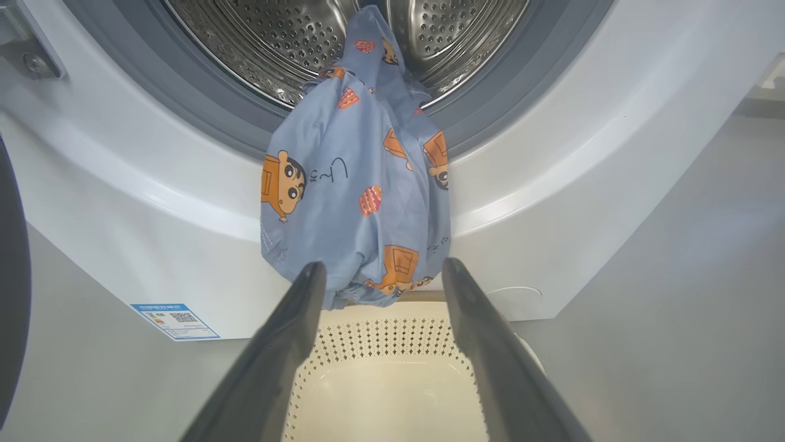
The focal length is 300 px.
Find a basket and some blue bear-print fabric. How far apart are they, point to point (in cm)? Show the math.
Basket: pixel (380, 343), depth ~ 41.1 cm
Blue bear-print fabric: pixel (356, 196), depth ~ 18.6 cm
Offset across the image ~ 18.8 cm
Depth offset = 41.1 - 18.6 = 22.5 cm
Distance = sqrt(offset across the image**2 + depth offset**2) = sqrt(18.8**2 + 22.5**2) = 29.3 cm
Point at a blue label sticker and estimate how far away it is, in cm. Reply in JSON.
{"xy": [175, 320], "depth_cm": 37.7}
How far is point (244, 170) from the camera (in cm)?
24.2
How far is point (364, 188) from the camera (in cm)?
18.6
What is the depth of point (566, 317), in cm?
47.0
